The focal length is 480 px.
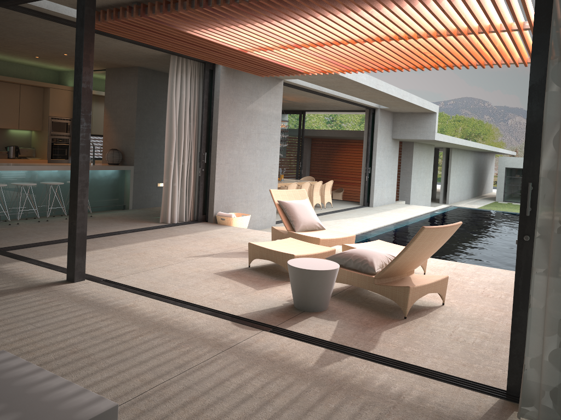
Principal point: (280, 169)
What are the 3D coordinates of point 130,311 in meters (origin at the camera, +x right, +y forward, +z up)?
(-1.23, 3.96, -1.16)

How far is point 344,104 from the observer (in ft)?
50.3

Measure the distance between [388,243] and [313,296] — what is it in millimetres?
2293

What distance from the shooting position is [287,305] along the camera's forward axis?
4395 mm

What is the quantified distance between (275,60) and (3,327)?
520 cm

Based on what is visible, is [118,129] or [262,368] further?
[118,129]

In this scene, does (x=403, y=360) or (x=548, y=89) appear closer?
(x=548, y=89)

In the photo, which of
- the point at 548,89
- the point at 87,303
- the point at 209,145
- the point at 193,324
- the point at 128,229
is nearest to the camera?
the point at 548,89

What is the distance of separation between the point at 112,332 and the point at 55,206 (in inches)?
224

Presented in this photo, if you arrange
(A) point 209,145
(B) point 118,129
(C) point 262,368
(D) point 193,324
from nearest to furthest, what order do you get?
(C) point 262,368 < (D) point 193,324 < (A) point 209,145 < (B) point 118,129

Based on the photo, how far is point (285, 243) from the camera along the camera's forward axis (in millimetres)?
5900

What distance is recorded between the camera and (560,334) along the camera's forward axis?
94.6 inches

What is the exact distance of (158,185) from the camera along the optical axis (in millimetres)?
10616

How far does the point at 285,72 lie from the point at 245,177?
2.34 m

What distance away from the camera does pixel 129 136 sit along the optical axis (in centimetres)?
1007

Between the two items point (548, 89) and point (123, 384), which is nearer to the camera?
point (548, 89)

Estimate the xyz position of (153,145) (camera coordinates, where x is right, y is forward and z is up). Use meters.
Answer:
(-2.74, 10.41, 0.52)

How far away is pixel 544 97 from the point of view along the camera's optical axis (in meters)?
2.77

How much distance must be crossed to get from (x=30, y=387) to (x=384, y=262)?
3.28 m

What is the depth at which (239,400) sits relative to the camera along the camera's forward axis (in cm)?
265

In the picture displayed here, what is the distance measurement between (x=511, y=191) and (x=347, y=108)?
17.9m

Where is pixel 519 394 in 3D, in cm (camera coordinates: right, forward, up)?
(141, 285, -132)

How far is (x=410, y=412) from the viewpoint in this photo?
263 cm
